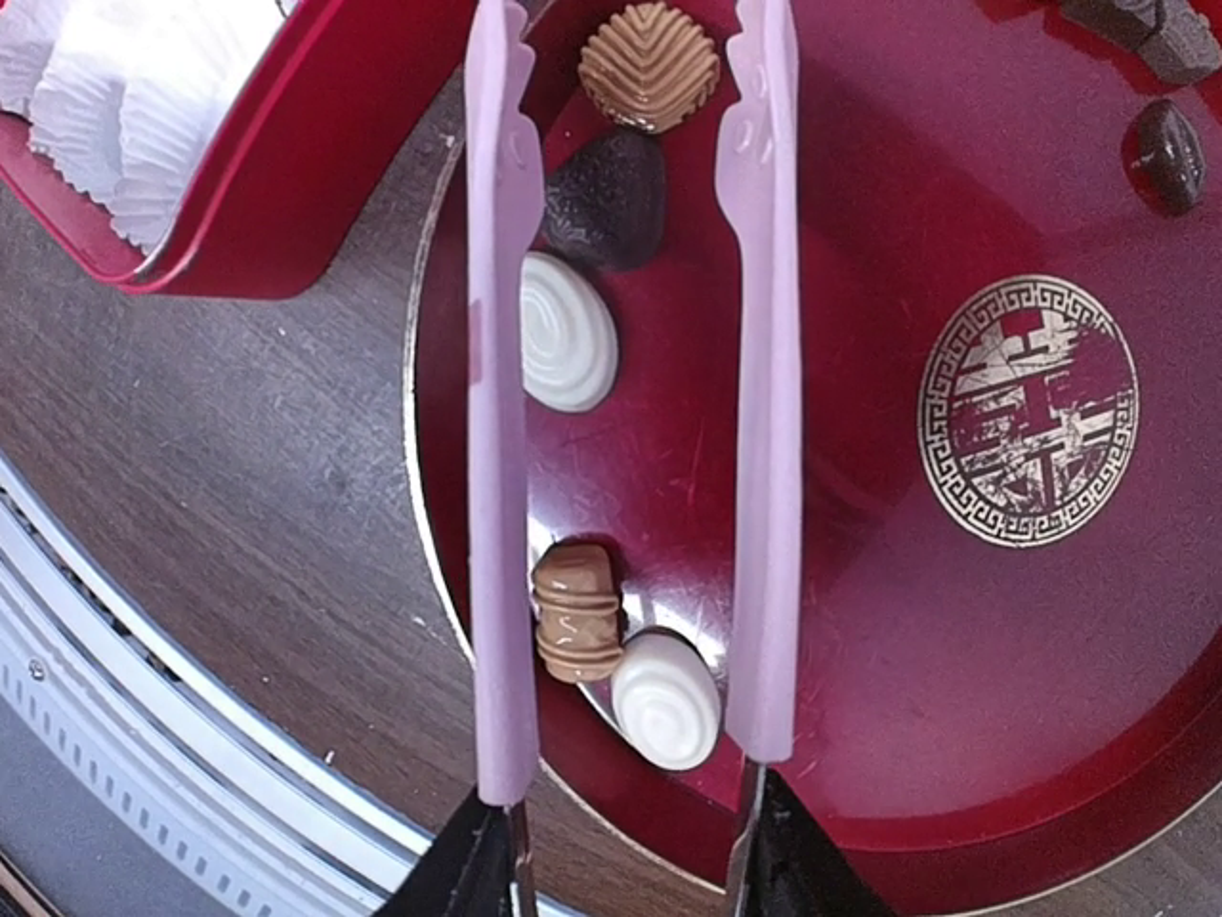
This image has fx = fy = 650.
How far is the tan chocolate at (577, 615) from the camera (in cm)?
15.8
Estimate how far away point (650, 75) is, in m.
0.122
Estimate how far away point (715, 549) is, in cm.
15.6
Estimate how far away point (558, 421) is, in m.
0.154
